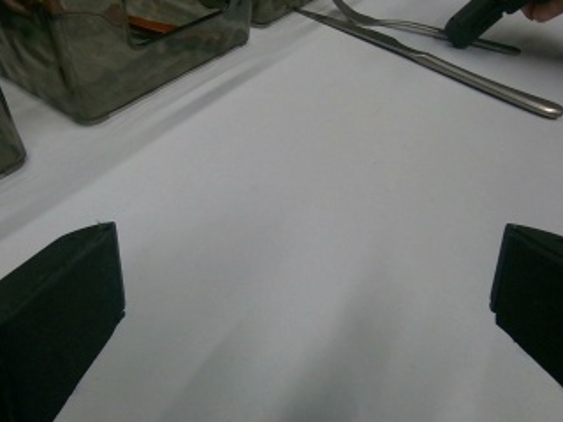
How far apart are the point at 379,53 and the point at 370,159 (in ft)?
0.449

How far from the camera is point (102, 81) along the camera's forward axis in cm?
19.1

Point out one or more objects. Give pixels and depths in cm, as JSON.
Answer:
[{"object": "fork", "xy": [419, 29], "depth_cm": 35.3}, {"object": "knife", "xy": [446, 71], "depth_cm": 29.6}]

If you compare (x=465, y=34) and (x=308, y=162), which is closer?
(x=308, y=162)

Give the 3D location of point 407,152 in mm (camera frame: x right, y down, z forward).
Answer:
(74, -35, 227)

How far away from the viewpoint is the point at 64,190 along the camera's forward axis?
0.171 m

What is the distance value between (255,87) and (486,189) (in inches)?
5.98

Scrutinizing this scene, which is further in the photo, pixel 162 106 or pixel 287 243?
pixel 162 106

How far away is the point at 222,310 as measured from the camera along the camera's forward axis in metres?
0.144

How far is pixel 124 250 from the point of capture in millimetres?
154

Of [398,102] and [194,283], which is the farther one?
[398,102]

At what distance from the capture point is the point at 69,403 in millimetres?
116

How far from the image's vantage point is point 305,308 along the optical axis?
15.0 cm

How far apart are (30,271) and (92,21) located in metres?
0.148

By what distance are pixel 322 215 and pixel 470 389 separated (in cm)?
9.1

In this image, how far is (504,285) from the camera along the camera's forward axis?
8.1 centimetres

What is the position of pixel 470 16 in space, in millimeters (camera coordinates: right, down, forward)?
(156, -160, 316)

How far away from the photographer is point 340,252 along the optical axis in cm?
17.1
